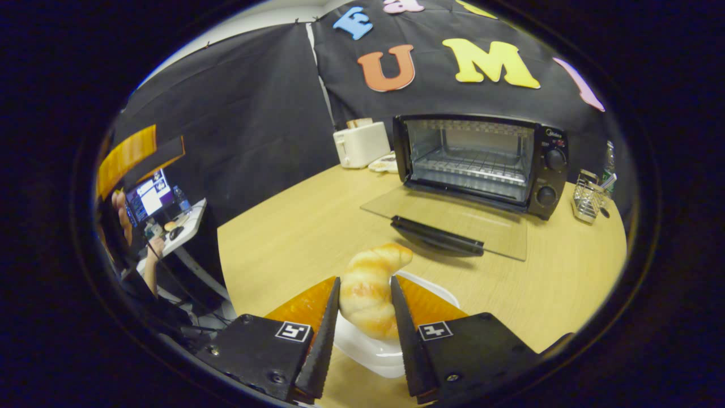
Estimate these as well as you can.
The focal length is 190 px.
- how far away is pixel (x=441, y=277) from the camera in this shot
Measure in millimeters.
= 210
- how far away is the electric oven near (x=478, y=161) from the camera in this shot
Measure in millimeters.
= 411
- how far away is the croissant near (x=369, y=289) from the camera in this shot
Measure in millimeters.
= 116
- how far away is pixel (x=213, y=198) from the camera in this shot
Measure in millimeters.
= 742
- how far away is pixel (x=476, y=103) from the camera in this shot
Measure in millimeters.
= 475
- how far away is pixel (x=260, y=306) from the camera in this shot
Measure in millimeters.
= 208
